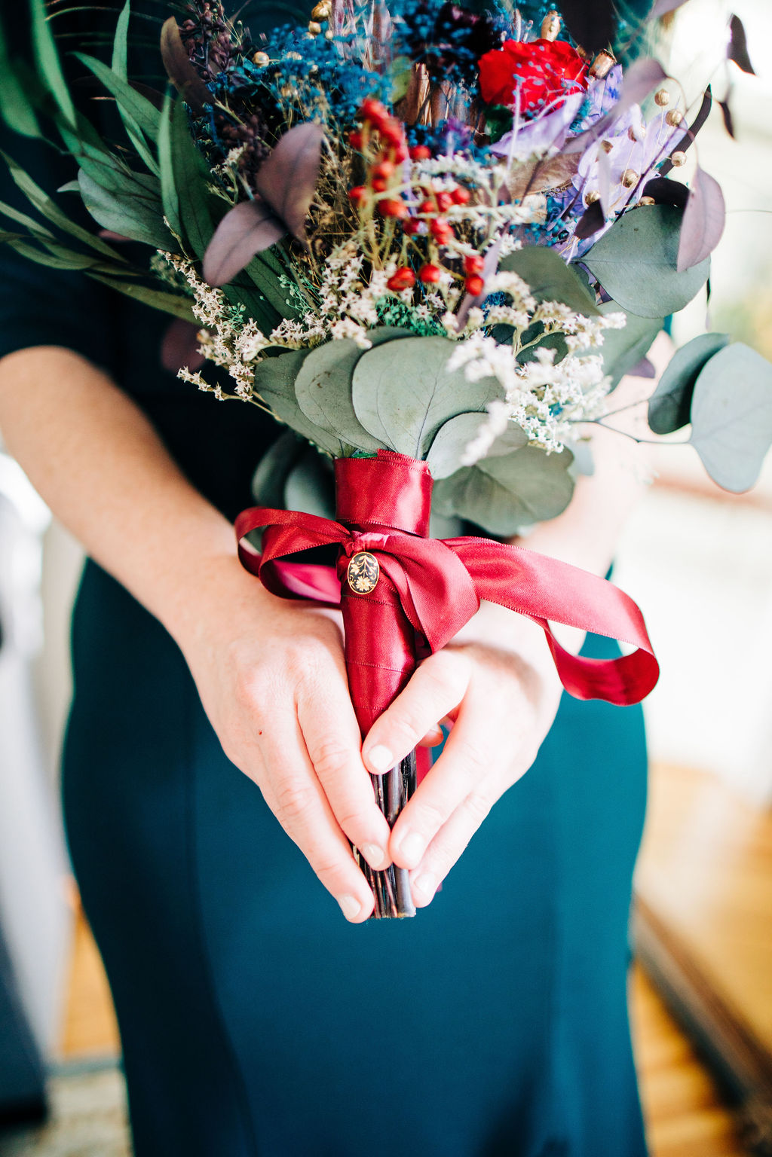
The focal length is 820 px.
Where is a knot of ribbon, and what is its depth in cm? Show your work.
Pixel: (462, 590)
Opposite edges: (236, 524), (650, 645)
Span in the image = √((650 - 236)² + (645 - 524)²) = 431 px
Actual span ≈ 21.0 cm
Depth = focal length × actual span / span in the image = 820 × 21.0 / 431 = 40.0 cm
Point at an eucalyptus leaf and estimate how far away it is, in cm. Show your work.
Pixel: (413, 392)
Opposite edges: (352, 398), (497, 384)
Span in the image = √((497 - 352)² + (398 - 384)²) = 146 px
Actual span ≈ 6.3 cm
Depth = focal length × actual span / span in the image = 820 × 6.3 / 146 = 35.4 cm
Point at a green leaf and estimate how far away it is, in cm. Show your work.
Pixel: (190, 181)
Opposite edges: (177, 99), (203, 256)
Span in the image = √((203 - 177)² + (256 - 99)²) = 159 px
Actual span ≈ 6.6 cm
Depth = focal length × actual span / span in the image = 820 × 6.6 / 159 = 34.0 cm
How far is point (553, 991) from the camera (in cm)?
50.9
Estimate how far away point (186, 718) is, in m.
0.48
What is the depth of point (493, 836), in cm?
48.4
